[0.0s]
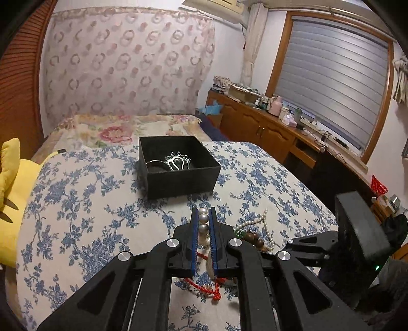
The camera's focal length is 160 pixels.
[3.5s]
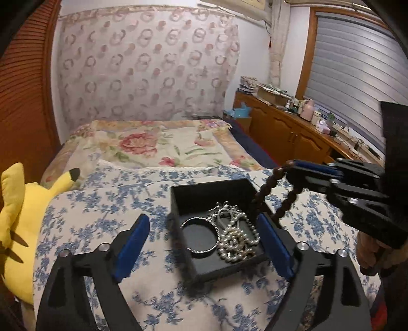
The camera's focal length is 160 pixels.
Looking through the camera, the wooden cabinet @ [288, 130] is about one thousand three hundred seventy-one millimetres away.
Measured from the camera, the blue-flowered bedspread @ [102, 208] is two hundred twenty-five millimetres away.
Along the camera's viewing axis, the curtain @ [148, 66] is one thousand four hundred twenty-six millimetres out.
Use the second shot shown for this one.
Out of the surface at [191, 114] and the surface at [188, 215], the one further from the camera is the surface at [191, 114].
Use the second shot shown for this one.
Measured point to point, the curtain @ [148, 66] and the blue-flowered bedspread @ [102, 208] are one thousand eight hundred thirty-six millimetres apart.
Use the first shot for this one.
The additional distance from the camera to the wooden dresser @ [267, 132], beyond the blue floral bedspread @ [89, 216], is one thousand two hundred eighty-six millimetres.
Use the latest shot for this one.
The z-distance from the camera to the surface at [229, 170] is six hundred sixty-five millimetres.
